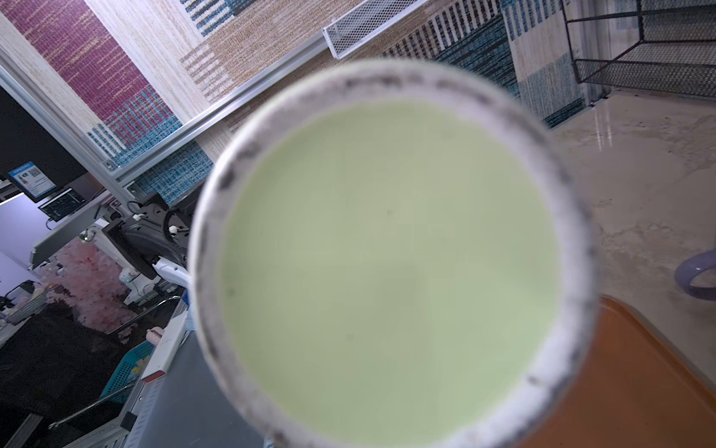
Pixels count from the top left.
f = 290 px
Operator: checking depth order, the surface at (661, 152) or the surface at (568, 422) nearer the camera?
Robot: the surface at (568, 422)
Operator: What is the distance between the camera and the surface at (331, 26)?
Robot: 51.9 cm
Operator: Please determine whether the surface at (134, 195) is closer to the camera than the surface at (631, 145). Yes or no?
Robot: no
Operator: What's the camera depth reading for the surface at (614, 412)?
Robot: 28.7 cm
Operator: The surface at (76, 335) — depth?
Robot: 150.4 cm
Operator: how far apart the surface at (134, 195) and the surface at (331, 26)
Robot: 55.6 cm
